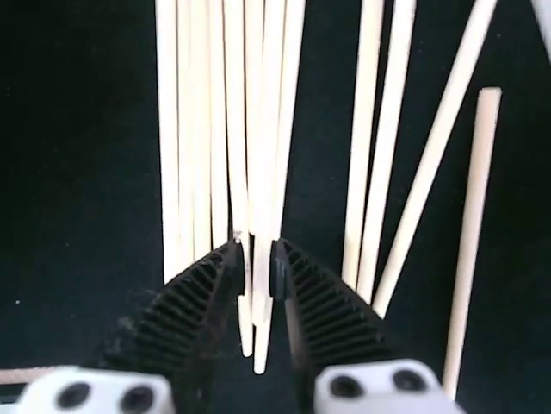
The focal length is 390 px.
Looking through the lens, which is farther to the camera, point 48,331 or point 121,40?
point 48,331

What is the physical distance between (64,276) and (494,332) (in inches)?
6.85

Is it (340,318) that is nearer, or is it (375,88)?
(340,318)

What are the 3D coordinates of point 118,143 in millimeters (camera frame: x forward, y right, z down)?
(130, -51, -19)

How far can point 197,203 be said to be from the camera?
0.138 meters

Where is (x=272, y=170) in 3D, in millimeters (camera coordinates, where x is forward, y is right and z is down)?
(133, 1, -11)

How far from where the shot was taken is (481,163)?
13.2 centimetres

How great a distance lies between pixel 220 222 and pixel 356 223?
0.162ft

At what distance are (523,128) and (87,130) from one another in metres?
0.145

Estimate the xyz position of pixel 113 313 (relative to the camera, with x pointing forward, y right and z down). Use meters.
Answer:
(0.155, -0.062, 0.044)

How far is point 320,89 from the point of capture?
125 mm

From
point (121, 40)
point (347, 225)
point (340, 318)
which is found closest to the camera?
point (340, 318)

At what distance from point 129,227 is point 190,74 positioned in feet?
0.192

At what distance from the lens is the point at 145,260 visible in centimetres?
14.7

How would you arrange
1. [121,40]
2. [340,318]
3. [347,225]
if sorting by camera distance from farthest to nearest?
1. [347,225]
2. [121,40]
3. [340,318]

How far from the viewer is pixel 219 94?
0.124 meters

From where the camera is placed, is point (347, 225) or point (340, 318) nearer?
point (340, 318)

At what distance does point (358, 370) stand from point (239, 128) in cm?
8.1

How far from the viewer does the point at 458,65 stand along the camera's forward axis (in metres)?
0.121

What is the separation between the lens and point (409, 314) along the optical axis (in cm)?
15.9

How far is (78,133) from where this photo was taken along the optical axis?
0.422 feet

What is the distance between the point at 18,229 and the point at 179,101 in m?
0.076

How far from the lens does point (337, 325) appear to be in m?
0.094
